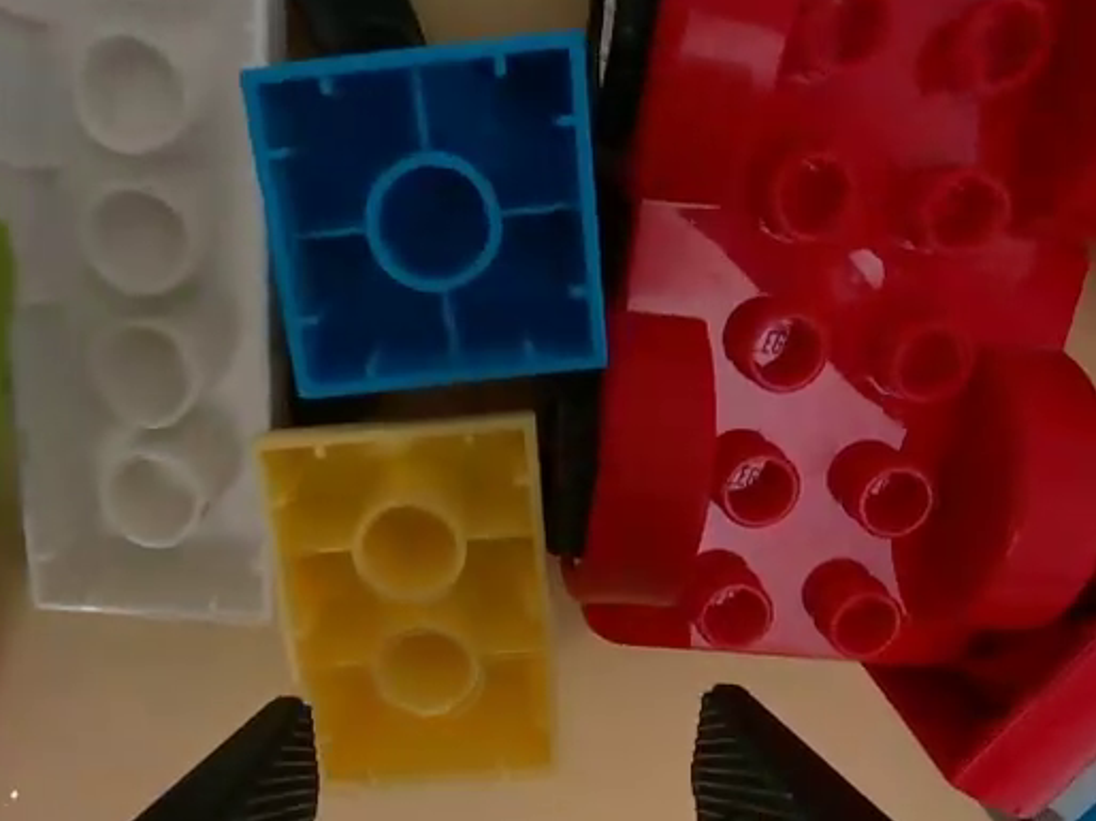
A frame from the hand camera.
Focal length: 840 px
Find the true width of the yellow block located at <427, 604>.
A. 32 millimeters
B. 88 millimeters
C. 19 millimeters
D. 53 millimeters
A
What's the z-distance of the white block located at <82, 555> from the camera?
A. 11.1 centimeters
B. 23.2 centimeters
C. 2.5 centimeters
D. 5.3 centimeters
A
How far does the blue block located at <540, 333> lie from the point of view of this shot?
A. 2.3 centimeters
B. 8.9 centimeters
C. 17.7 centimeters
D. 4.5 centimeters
B
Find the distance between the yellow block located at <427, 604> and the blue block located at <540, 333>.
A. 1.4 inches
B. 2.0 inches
A
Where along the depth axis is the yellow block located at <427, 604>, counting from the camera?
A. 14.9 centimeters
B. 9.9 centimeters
B
